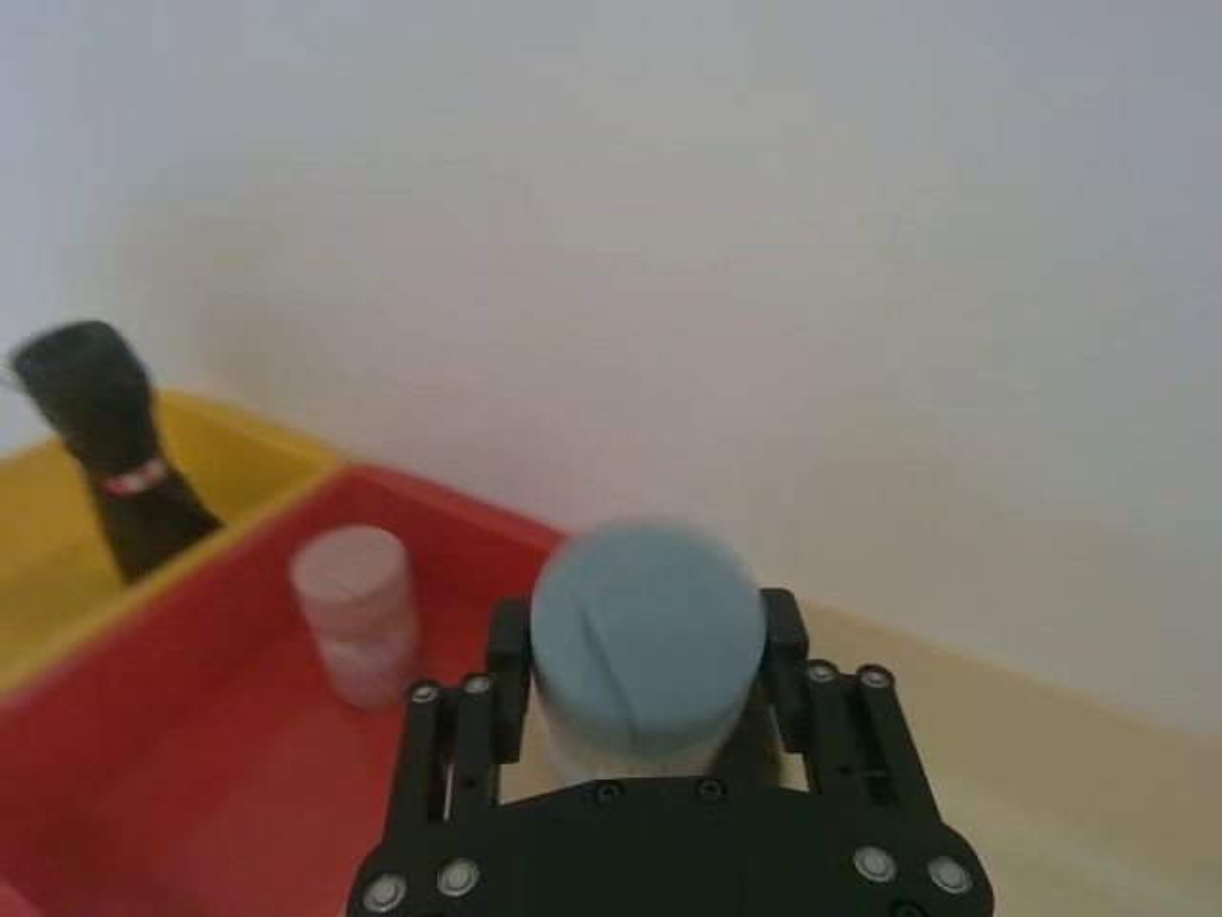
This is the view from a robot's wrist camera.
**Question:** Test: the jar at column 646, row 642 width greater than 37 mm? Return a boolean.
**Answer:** True

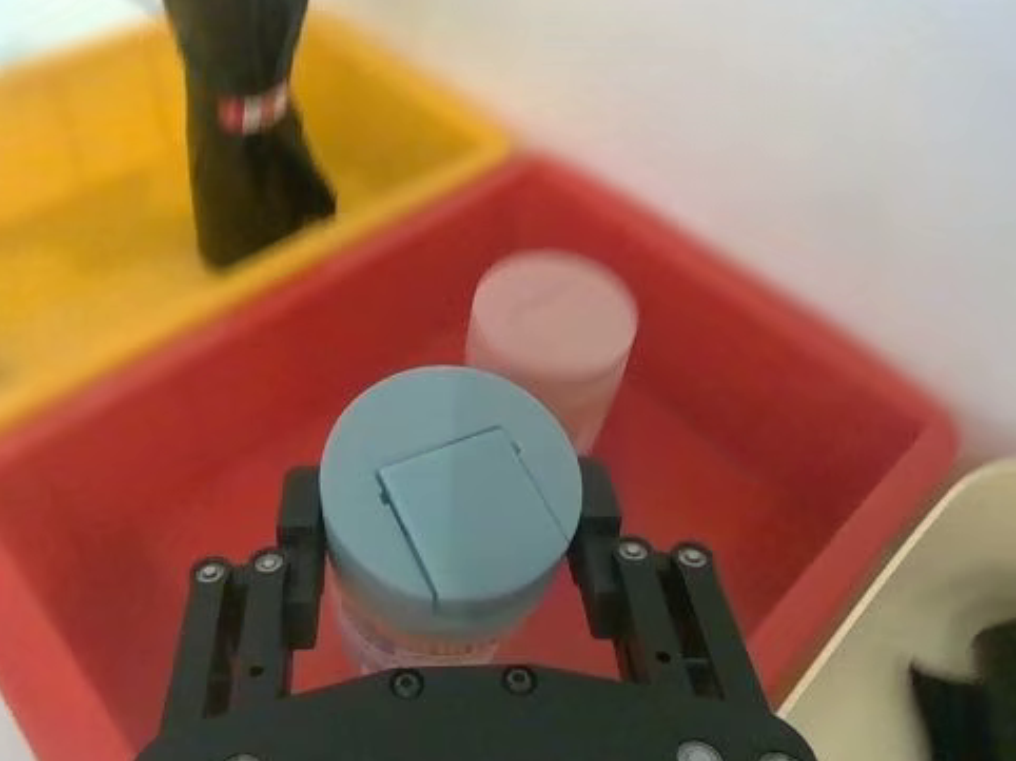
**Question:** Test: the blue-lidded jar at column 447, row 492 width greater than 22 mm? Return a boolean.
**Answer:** True

